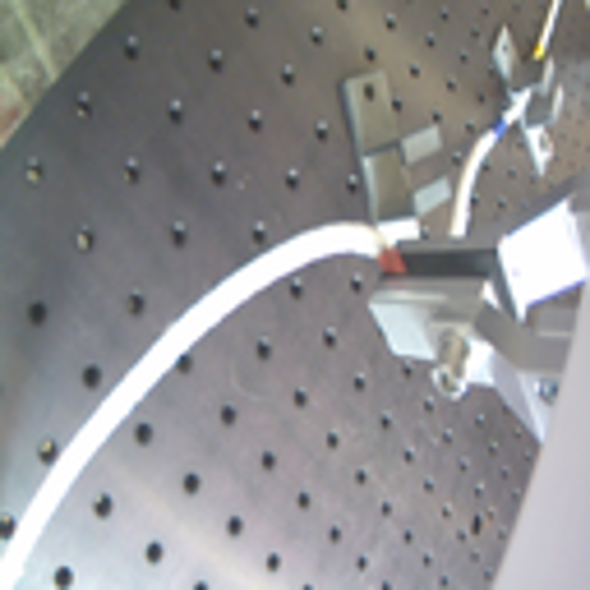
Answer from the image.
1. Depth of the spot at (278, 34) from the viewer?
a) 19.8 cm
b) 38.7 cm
a
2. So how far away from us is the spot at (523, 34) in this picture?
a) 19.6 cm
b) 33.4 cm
b
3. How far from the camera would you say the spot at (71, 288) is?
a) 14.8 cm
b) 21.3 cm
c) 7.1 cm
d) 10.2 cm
a
